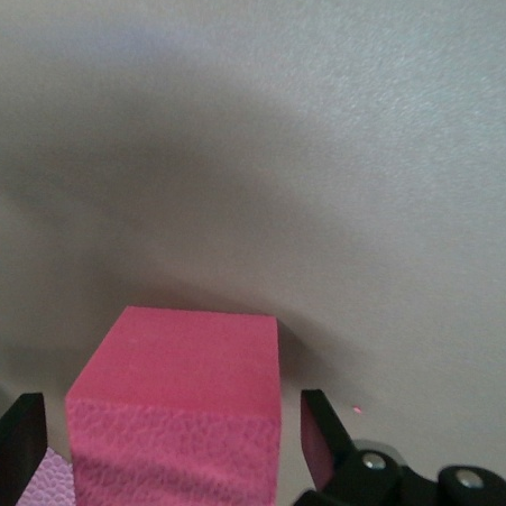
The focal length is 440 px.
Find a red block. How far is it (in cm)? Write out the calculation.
Location: (173, 411)
Opposite edges: (66, 406), (279, 406)
Size in the image = 279 - 66 = 213 px
Real size: about 5.6 cm
Distance from the camera = focal length * real size / size in the image = 440 * 5.6 / 213 = 11.6 cm
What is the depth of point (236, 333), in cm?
15.0
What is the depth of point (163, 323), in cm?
15.6
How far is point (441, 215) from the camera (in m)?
0.14
